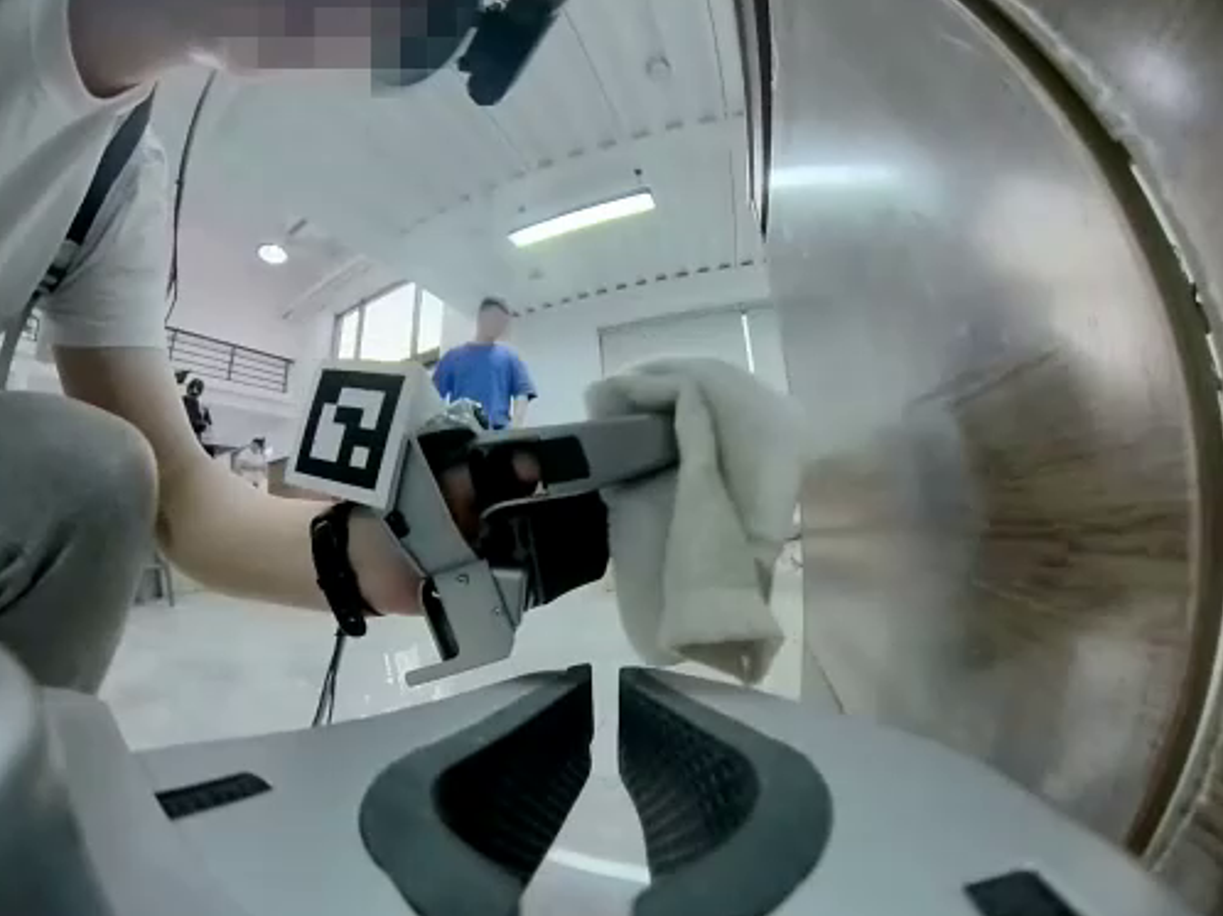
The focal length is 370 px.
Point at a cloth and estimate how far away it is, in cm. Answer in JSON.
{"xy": [698, 539], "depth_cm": 15.6}
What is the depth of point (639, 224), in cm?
326.8
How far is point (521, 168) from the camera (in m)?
2.46
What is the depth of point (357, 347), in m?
6.73
